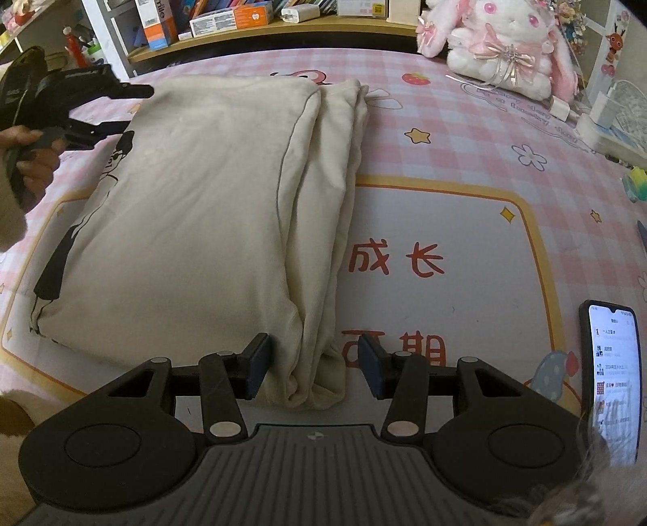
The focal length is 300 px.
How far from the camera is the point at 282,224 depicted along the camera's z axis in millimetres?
176

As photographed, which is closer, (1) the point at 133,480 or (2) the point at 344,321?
(1) the point at 133,480

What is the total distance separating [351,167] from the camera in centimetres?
21.4

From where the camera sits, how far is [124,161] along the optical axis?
0.811ft

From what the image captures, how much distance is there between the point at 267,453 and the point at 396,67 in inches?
17.32

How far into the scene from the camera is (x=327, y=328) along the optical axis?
0.155 metres

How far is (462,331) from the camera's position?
0.165m

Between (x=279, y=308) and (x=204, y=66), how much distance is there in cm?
46.1

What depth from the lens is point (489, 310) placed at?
6.65 inches

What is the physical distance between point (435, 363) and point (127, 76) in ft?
2.313

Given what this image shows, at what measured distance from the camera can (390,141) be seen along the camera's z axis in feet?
0.823

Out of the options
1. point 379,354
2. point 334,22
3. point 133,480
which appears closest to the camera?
point 133,480

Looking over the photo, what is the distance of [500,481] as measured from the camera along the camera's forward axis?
36mm

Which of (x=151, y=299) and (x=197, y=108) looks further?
(x=197, y=108)

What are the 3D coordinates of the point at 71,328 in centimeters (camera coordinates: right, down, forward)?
(-17.5, 4.3, 16.5)

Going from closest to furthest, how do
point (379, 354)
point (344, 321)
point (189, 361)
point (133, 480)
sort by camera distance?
1. point (133, 480)
2. point (379, 354)
3. point (189, 361)
4. point (344, 321)

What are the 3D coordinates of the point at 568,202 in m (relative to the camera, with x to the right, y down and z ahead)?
(0.243, -0.064, 0.206)

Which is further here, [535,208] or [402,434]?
[535,208]

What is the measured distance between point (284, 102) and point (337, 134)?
70 millimetres

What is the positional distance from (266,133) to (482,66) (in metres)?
0.309

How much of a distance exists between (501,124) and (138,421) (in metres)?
0.382

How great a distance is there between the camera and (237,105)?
0.253 meters

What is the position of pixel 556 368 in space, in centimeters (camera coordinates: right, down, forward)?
(16.1, 6.5, 14.3)
